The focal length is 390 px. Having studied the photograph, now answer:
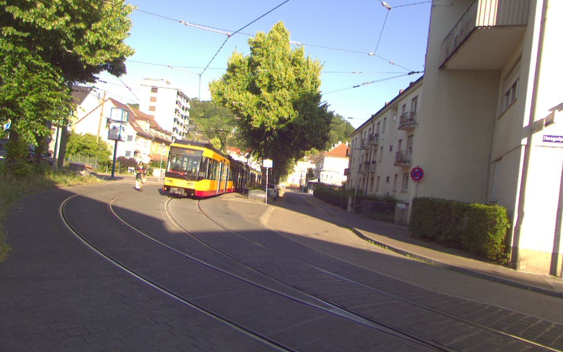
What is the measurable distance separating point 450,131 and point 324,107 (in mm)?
17222

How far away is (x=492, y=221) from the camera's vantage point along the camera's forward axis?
11407mm

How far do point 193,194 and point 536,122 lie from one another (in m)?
16.8

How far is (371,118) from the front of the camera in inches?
1784

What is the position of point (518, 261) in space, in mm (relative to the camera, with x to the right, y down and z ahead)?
(6315, 2193, 10667)

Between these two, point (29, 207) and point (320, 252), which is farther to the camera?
point (29, 207)

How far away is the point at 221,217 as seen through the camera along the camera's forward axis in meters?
14.8

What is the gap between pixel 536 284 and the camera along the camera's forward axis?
30.6ft

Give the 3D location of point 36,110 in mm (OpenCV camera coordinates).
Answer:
(-10206, -2612, 15944)

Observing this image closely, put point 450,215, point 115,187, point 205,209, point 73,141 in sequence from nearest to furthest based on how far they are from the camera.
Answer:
point 450,215, point 205,209, point 115,187, point 73,141

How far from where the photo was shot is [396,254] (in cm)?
1178

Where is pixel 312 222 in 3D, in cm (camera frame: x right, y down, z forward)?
(147, 217, 1903)

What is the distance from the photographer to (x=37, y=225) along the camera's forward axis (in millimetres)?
8028

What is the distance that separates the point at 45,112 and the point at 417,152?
78.4ft

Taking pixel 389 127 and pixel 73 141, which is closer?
pixel 389 127

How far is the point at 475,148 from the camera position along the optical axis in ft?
52.4

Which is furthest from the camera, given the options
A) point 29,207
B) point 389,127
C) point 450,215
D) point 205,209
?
point 389,127

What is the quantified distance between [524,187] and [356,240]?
17.7 ft

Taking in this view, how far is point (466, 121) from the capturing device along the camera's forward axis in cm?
1613

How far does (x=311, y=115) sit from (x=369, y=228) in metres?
13.7

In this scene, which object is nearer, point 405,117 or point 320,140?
point 320,140

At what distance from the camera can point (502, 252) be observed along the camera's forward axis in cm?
1112

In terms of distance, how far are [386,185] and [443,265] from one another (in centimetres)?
2801
